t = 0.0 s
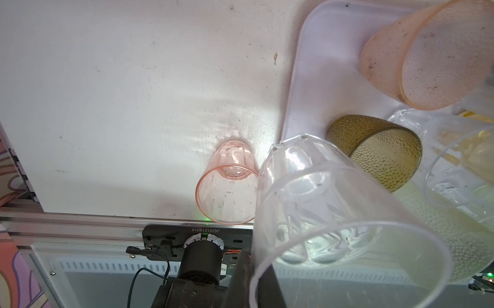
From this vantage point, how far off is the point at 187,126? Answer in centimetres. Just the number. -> 24.4
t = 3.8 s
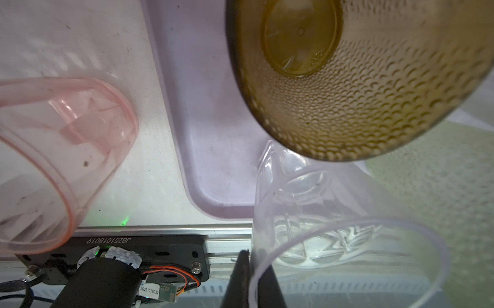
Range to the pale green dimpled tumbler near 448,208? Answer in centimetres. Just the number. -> 8.2
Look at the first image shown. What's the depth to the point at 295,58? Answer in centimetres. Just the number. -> 20.6
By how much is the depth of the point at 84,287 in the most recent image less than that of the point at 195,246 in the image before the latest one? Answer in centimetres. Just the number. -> 12.1
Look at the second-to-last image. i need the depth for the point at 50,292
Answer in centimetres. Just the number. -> 37.4
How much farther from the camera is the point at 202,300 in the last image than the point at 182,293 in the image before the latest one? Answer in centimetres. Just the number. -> 5.0
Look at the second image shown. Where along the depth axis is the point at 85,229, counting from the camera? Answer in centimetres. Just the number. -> 20.4
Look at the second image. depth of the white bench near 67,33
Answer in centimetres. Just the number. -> 11.8
